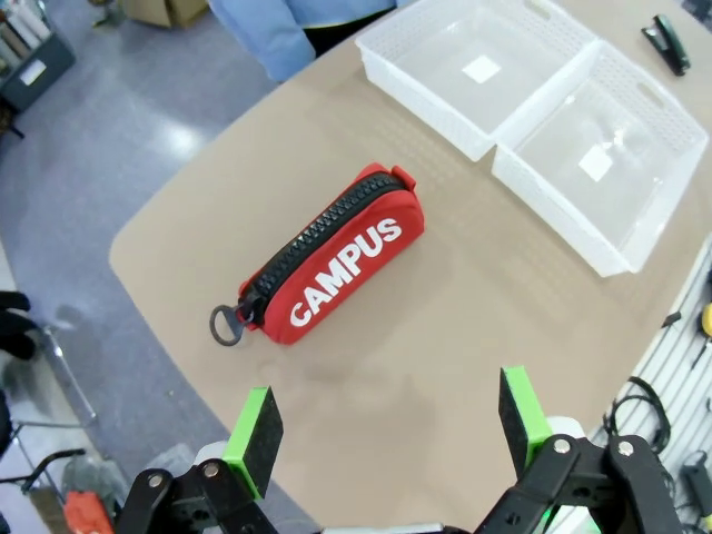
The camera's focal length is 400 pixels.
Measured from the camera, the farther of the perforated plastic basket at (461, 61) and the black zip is the perforated plastic basket.
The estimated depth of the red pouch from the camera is 385 mm.
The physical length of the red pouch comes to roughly 210 mm.
